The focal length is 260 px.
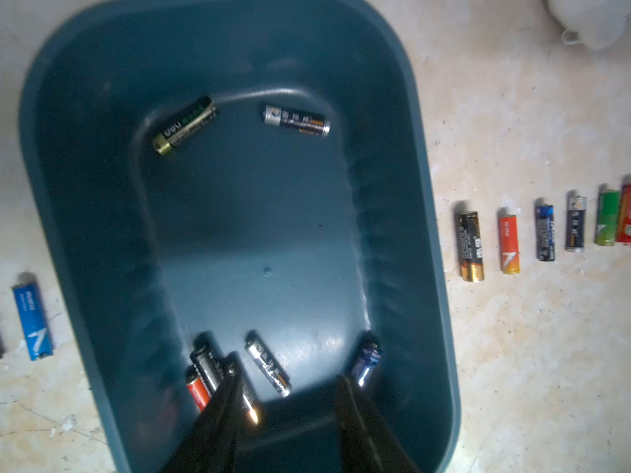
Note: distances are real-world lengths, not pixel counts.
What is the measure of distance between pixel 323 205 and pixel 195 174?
0.279ft

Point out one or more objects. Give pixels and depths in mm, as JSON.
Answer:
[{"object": "storage box", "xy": [62, 205], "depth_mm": 100}, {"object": "black-and-green battery", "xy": [184, 125], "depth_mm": 151}, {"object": "orange battery", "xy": [509, 239], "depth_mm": 214}, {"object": "table", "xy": [541, 368], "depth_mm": 240}]

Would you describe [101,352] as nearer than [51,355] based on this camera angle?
Yes

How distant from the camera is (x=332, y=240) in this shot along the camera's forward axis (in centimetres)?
18.6

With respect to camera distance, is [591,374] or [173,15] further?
[591,374]

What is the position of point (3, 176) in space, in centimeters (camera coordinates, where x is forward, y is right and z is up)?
(14.0, -18.1, 3.2)

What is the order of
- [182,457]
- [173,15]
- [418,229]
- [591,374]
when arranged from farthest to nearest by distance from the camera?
[591,374]
[418,229]
[173,15]
[182,457]

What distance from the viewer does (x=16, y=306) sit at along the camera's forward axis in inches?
5.72

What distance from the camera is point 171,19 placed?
10.2 cm

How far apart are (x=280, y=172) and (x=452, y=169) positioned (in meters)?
0.13

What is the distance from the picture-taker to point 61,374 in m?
0.15

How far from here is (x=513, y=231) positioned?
0.21 metres

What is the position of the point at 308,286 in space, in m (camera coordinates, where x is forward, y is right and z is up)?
(0.184, -0.005, -0.033)

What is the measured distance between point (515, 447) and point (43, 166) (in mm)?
367

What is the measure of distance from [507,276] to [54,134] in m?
0.30

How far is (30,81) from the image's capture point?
0.09 metres

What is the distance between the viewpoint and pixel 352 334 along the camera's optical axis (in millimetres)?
195

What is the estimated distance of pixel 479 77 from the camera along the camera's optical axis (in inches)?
8.22
